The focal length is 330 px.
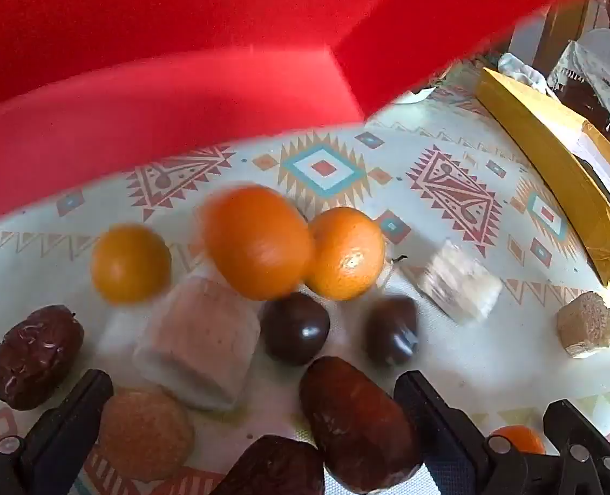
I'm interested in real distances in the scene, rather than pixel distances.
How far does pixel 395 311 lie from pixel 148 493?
0.10m

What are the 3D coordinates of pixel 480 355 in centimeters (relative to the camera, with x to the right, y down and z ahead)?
(8.1, 4.6, 12.9)

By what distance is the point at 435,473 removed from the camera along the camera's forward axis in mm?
73

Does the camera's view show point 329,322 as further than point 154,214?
No

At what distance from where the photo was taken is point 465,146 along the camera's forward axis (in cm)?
25.6

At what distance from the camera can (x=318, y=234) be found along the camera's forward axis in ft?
0.40

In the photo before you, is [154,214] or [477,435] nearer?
[477,435]

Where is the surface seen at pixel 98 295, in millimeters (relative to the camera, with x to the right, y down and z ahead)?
(-90, 20, 124)

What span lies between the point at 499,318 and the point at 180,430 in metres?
0.15

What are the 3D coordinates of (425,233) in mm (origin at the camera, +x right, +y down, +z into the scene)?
(66, -9, 174)

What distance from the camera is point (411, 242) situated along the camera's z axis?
0.17m

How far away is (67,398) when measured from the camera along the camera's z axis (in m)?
0.07

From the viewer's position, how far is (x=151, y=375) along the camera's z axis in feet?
0.27

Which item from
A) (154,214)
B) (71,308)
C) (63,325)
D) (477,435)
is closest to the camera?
(477,435)

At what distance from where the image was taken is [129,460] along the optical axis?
0.07m

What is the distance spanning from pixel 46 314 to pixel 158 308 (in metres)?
0.05

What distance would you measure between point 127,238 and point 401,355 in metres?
0.11

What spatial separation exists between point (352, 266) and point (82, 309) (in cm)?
11.4

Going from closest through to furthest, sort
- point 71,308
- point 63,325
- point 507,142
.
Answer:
point 63,325 → point 71,308 → point 507,142

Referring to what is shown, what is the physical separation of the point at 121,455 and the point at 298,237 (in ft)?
0.29

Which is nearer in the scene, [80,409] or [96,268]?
[80,409]

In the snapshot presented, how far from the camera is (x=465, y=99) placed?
350mm

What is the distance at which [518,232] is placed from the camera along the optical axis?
0.19m
